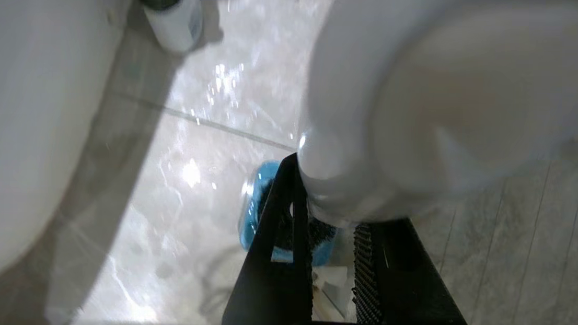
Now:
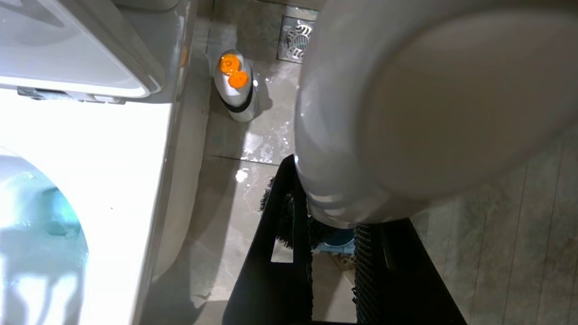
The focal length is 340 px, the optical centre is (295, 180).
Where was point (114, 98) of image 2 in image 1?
out of view
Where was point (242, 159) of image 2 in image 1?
[166, 107]
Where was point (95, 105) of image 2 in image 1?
out of view
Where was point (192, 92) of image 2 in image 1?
out of view
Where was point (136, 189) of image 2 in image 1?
out of view
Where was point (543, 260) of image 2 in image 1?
[554, 306]
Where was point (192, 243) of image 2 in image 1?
[63, 225]
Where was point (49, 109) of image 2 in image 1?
out of view
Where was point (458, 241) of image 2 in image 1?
[453, 267]
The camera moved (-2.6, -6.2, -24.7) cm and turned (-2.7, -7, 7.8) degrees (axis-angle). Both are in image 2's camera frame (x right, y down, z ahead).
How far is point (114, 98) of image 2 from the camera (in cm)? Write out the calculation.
In image 1: out of view, so can't triangulate
Depth ≈ 32.8 cm
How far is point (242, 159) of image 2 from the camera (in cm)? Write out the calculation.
In image 1: (166, 107)
Lens distortion: small
With the camera's turn undone = (166, 107) rotated by (2.7, 7, -7.8) degrees = (201, 108)
Shift in y = 108 − 159 = -51 px
Pixels from centre = 108 − 180 = -72 px
Depth = (focal length × move down − pixels from centre × move ahead) ÷ shift = (340 × (-6.2) − (-72) × (-24.7)) ÷ (-51) = (-2108 − 1778.4) ÷ (-51) = -3886.4 ÷ (-51) = 76.2 cm
